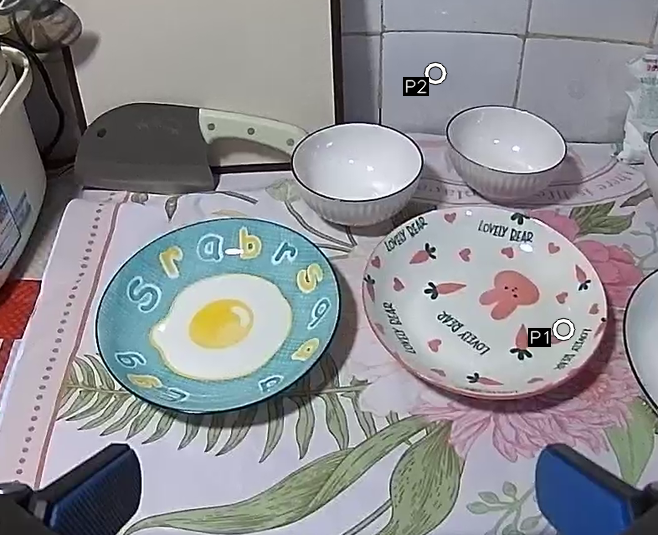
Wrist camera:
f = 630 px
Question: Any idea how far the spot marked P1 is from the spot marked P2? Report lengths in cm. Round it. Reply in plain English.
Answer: Approximately 31 cm.

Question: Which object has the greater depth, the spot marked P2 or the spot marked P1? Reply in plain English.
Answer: The farther one is the spot marked P2.

